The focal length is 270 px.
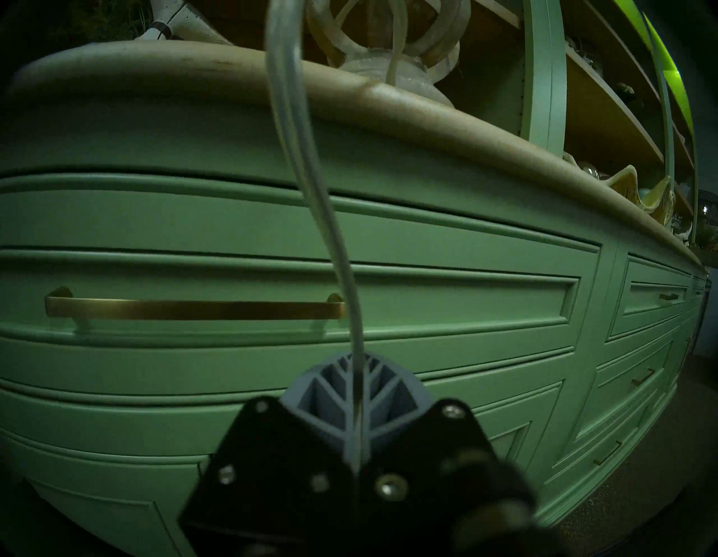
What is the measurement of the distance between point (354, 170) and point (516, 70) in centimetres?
47.1

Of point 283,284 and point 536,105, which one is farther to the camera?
point 536,105

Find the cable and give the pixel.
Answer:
(312,175)

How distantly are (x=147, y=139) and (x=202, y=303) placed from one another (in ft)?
0.288

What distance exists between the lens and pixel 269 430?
7.0 cm

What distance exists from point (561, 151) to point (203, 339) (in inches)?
22.59

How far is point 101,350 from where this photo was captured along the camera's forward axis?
129 mm

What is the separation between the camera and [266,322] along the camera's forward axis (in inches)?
6.46

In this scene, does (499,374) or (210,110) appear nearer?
(210,110)

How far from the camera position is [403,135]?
154 mm

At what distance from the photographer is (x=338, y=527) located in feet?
0.147

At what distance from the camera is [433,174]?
179 millimetres

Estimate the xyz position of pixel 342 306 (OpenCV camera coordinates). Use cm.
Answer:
(-0.9, 1.7, 16.6)

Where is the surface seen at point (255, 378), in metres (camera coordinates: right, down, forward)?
(-0.065, 0.063, 0.167)

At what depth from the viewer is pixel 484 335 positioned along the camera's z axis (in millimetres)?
237

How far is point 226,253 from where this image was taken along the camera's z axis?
145mm

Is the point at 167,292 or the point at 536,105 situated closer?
the point at 167,292

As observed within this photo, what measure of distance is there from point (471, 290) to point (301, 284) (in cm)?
14.2
